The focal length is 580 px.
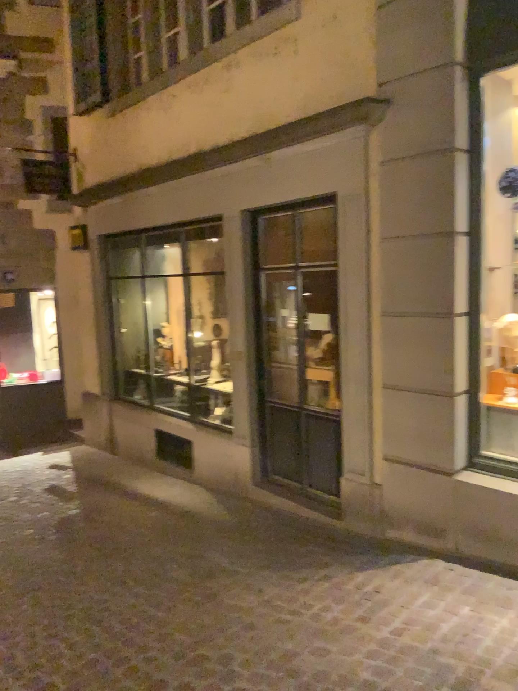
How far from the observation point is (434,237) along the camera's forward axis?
11.3 feet

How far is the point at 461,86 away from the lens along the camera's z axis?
3.28 metres

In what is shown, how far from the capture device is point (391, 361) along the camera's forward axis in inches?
148

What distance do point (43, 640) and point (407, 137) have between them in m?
3.51

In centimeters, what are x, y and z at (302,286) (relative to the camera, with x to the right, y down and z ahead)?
(34, -40, 443)

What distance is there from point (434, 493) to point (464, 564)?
429mm

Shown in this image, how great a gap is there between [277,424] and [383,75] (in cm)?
271

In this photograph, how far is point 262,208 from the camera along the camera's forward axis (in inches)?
180

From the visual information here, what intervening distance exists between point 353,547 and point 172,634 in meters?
1.35

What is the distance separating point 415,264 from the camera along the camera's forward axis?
11.7ft

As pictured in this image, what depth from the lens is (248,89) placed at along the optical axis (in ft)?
15.0

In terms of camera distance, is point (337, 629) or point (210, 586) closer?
point (337, 629)

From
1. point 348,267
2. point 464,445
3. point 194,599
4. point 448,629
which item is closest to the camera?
point 448,629

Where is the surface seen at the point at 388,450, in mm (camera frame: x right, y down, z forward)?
(868, 750, 3830)

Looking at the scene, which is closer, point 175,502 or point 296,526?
point 296,526

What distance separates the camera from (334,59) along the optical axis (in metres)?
3.85

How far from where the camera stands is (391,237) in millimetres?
3674

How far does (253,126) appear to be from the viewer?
179 inches

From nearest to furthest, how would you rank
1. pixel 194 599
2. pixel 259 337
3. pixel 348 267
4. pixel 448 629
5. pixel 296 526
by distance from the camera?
pixel 448 629, pixel 194 599, pixel 348 267, pixel 296 526, pixel 259 337

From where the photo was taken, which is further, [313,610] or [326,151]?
[326,151]

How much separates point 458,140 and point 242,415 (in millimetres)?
2764

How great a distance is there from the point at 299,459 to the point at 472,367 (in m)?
1.68

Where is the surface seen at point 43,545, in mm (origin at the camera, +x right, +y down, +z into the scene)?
(-1613, 1557, 4332)
